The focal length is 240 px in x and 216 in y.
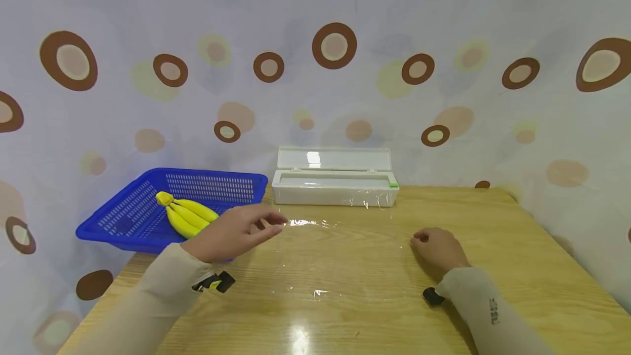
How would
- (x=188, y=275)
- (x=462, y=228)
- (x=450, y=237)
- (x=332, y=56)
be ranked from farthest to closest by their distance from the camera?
(x=462, y=228) > (x=332, y=56) > (x=450, y=237) > (x=188, y=275)

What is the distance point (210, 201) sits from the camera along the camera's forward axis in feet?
2.18

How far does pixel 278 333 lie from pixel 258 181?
0.37 metres

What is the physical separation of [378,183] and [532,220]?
16.17 inches

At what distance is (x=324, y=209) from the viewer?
690 millimetres

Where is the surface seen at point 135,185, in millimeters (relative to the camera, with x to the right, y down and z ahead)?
(-452, 20, 633)

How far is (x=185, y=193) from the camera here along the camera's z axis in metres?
0.68

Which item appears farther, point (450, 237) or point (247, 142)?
point (247, 142)

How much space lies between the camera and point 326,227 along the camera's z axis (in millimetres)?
625

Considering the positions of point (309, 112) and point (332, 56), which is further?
point (309, 112)

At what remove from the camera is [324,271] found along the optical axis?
20.60 inches

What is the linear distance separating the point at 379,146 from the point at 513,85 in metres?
0.34

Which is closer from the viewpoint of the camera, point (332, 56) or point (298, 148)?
point (332, 56)

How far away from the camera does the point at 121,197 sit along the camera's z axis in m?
0.59

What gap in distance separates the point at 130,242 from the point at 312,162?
163.8 centimetres

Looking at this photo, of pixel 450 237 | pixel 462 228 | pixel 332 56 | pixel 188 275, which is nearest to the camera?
pixel 188 275

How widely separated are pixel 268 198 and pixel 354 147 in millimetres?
305

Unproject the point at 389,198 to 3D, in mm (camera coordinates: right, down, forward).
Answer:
(211, 58, 644)

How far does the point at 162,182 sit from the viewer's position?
2.261 ft

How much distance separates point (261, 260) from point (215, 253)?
229mm

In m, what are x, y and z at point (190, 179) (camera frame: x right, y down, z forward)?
(-0.340, 0.004, 0.693)

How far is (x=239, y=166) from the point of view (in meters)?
0.75

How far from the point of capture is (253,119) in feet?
2.20
